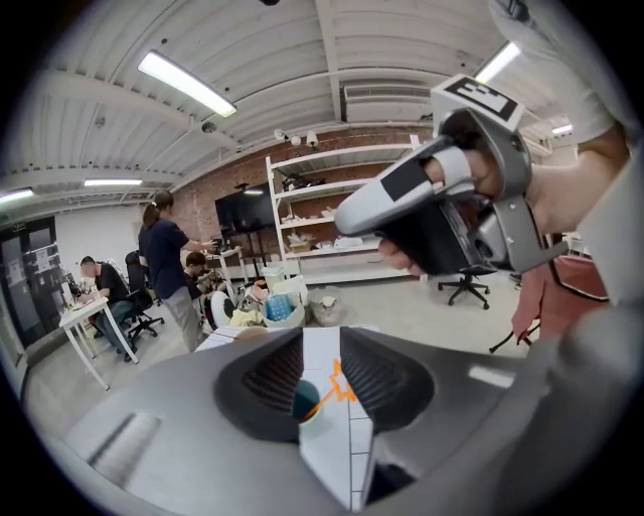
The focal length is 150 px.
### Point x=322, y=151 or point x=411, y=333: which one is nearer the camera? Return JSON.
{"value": "point x=411, y=333"}

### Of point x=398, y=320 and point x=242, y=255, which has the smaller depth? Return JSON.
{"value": "point x=398, y=320"}

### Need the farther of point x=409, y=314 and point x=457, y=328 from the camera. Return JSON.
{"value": "point x=409, y=314"}

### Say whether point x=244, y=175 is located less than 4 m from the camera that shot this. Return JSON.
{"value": true}

